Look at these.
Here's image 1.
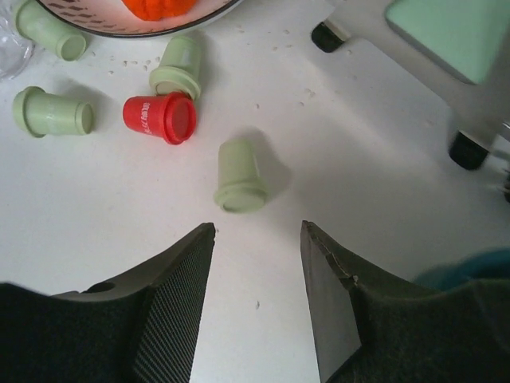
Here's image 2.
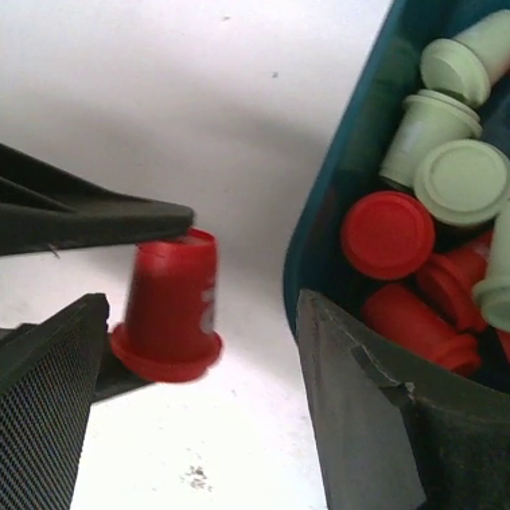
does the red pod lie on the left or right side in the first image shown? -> Left
